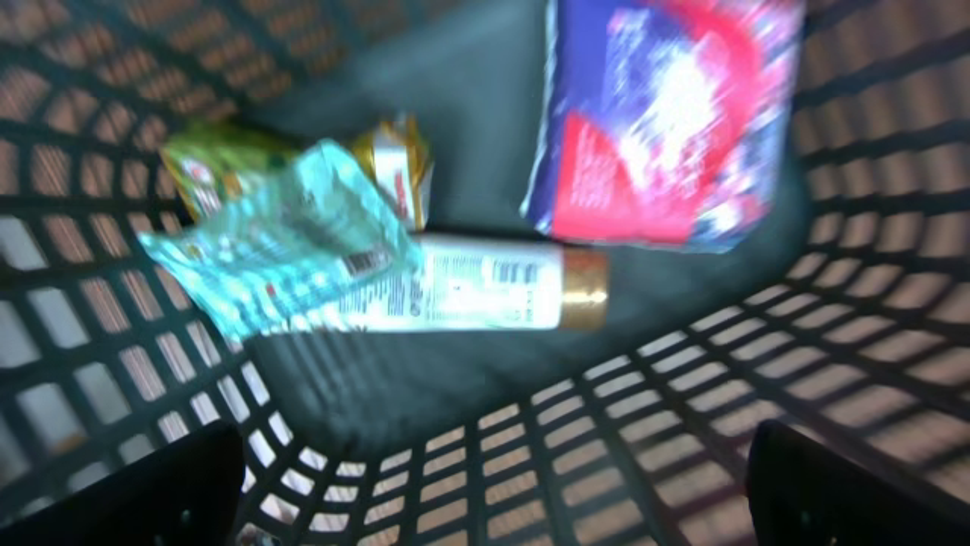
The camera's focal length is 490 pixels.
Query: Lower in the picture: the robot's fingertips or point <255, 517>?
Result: point <255, 517>
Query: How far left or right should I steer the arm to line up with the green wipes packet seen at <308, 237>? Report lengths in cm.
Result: left by 9.3 cm
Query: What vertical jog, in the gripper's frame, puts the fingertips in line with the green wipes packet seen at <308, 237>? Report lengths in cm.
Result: down by 2.4 cm
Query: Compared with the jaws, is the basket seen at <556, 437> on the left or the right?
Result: right
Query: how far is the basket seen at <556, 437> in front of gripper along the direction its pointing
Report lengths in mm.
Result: 129 mm
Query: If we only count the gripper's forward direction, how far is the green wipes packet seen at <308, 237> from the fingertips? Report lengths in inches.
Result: 6.6 in
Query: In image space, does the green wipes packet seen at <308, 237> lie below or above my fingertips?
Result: above
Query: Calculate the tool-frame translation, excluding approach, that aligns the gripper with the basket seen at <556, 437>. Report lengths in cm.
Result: right by 3.8 cm, then down by 12.4 cm
